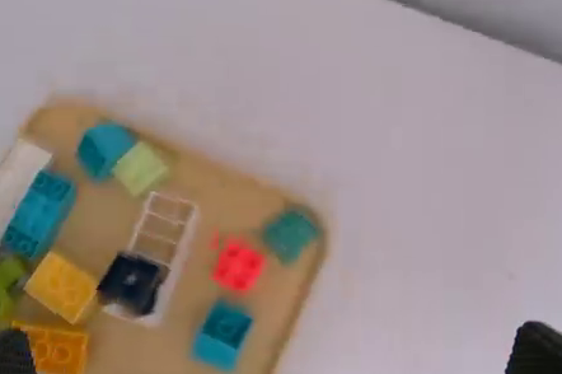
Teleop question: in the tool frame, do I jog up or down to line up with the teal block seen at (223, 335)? Down
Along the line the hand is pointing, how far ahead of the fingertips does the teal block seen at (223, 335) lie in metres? 0.19 metres
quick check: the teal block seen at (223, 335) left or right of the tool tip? Left
